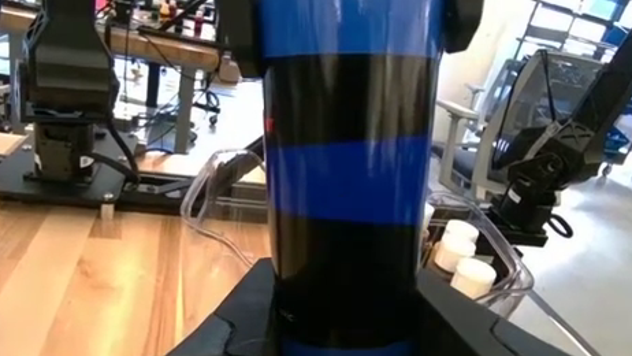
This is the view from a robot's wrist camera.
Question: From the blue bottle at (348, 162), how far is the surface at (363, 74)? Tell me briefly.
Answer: Approximately 14mm.

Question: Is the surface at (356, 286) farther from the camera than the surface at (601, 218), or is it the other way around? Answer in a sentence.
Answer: That's the surface at (601, 218).

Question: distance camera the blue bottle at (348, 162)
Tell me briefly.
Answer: Around 74mm.

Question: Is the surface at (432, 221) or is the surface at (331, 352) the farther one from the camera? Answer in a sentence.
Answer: The surface at (432, 221) is the farther one.

